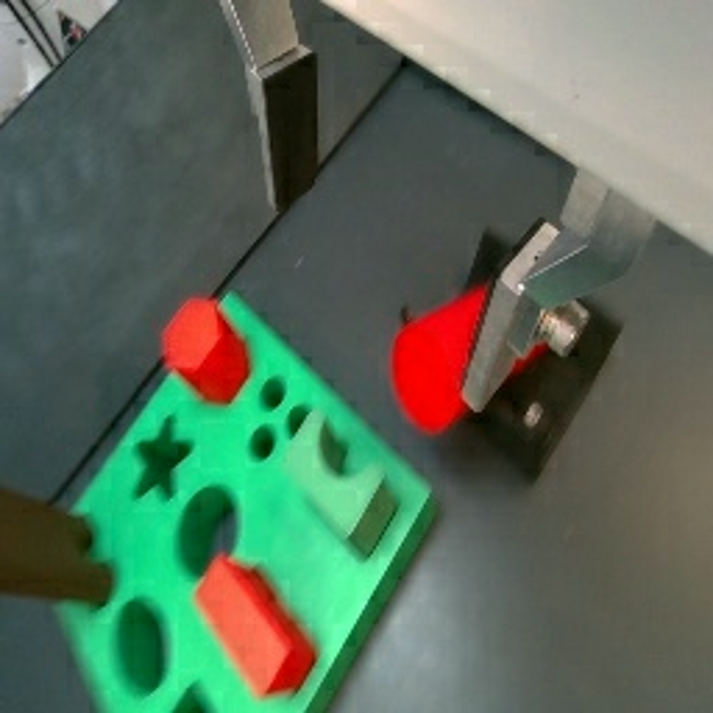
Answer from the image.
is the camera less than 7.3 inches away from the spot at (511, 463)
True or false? false
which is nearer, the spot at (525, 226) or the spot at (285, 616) the spot at (285, 616)
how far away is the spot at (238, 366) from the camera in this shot 13.9 inches
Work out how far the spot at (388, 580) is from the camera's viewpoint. 11.9 inches
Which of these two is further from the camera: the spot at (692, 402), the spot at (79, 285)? the spot at (79, 285)
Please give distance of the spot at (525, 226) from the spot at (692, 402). 6.7 inches
